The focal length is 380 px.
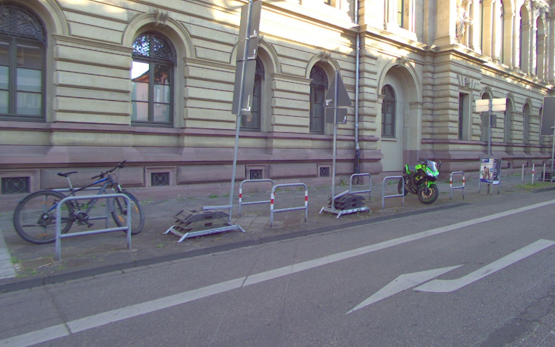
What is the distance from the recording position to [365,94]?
14142mm

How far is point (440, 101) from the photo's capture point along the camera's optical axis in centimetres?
1678

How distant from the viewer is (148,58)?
9.93 meters

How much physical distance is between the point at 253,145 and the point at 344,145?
3.88 metres

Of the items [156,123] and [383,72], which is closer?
[156,123]

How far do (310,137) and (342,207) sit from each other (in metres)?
5.01

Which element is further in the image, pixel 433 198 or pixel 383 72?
pixel 383 72

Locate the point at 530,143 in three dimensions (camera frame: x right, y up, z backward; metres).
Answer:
(16.37, 1.85, -24.08)

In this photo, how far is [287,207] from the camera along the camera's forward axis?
28.7 feet

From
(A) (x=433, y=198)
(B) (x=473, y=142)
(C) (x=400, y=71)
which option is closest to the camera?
(A) (x=433, y=198)

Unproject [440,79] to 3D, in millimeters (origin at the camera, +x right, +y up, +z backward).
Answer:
(7333, 4072, -16697)

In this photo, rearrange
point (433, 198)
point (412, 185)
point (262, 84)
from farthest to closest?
point (262, 84) > point (412, 185) > point (433, 198)

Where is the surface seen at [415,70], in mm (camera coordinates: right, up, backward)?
(6078, 4359, -16328)

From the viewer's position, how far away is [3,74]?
8.11 meters

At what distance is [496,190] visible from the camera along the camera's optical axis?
540 inches

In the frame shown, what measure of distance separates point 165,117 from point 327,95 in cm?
472

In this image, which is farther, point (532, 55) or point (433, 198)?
point (532, 55)

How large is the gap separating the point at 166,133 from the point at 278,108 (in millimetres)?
3662

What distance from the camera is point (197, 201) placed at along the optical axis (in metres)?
9.35

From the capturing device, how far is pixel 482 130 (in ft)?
60.8

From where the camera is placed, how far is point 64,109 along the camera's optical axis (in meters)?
8.32

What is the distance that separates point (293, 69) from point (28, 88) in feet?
24.0

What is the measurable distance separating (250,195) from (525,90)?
20.7 meters
